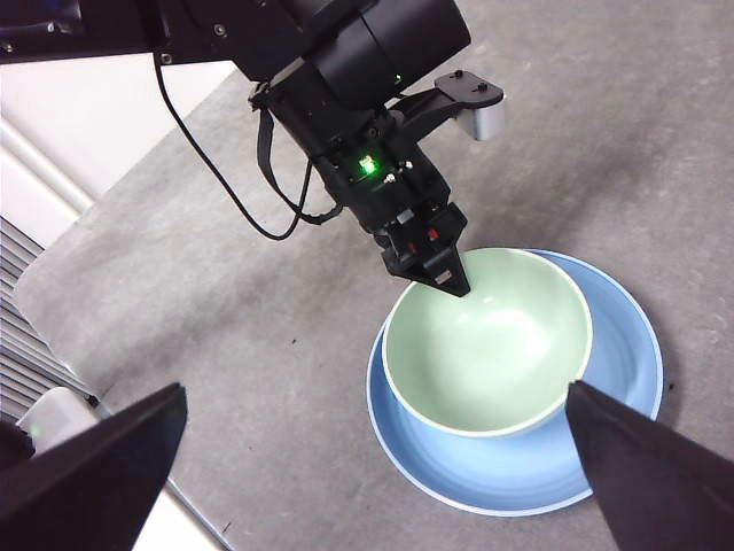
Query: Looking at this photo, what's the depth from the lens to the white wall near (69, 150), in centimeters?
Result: Somewhere near 132.0 centimeters.
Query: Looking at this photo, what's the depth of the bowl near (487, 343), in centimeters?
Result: Somewhere near 38.5 centimeters.
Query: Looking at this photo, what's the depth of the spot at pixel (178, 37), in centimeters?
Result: Somewhere near 26.5 centimeters.
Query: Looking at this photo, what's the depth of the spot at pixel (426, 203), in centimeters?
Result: Somewhere near 33.3 centimeters.
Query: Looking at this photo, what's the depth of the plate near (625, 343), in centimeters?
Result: Somewhere near 34.8 centimeters.
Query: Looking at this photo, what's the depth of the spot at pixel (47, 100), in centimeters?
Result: Somewhere near 124.1 centimeters.
